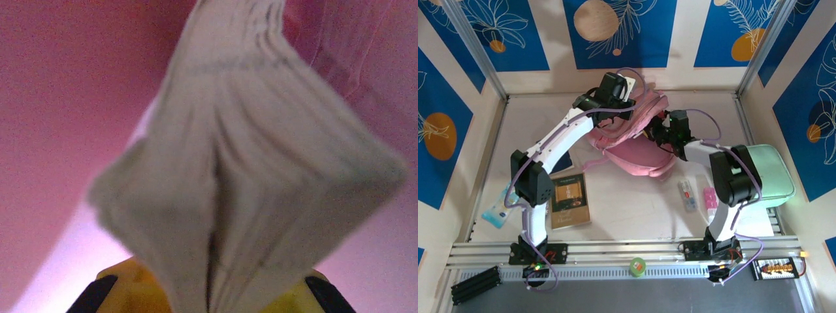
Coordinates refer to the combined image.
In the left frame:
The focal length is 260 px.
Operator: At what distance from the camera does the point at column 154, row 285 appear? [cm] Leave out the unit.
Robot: 6.1
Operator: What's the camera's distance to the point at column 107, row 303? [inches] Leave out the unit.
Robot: 2.1
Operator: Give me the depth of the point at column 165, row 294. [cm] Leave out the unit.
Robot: 5.9
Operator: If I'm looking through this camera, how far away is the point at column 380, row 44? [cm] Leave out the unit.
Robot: 10.0
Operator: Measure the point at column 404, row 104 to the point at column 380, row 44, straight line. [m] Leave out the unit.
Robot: 0.026
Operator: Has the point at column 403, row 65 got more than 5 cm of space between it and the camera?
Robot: Yes
